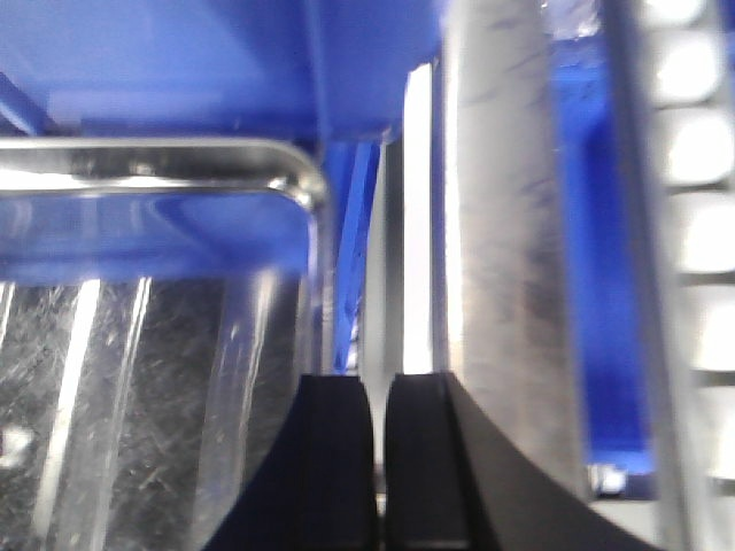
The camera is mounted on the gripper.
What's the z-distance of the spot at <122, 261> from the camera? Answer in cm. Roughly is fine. 26 cm
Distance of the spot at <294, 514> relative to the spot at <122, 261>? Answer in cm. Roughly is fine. 21 cm
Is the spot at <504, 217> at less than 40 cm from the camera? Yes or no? Yes
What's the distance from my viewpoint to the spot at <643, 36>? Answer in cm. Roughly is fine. 24 cm
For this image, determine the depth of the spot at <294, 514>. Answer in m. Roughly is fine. 0.07 m
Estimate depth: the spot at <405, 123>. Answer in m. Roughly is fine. 0.24 m
